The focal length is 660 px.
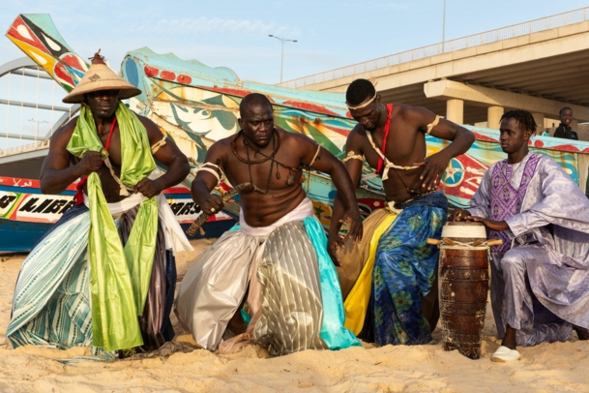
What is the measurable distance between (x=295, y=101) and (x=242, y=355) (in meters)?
3.47

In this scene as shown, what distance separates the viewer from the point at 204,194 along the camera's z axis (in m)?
3.99

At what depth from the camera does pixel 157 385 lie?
3.17 metres

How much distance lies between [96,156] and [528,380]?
263 centimetres

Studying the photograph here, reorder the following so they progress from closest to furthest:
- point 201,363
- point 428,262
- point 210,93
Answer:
point 201,363
point 428,262
point 210,93

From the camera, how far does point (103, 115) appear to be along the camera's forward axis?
418cm

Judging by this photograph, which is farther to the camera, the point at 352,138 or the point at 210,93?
the point at 210,93

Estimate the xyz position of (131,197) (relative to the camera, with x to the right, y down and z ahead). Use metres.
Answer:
(-1.05, 0.01, 4.24)

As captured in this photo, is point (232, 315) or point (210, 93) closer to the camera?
point (232, 315)

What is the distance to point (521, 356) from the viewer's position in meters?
3.79

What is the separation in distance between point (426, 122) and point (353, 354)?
1785 mm

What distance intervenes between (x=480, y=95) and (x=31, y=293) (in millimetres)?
21755

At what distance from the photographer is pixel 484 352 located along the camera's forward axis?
155 inches

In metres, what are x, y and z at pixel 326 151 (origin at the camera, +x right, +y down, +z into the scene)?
(0.21, -0.30, 4.40)

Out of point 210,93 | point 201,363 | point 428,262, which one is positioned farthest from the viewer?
point 210,93

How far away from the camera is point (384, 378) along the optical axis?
10.4 ft

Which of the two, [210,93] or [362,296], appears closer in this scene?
[362,296]

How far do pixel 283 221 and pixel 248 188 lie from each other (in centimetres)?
32

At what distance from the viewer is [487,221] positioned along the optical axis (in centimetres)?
388

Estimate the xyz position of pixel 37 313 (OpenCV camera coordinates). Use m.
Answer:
(-1.52, 0.69, 3.90)

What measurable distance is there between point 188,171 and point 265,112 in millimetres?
668

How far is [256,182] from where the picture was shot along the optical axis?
4.40 m

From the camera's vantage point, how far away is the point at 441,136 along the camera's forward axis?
4.63m
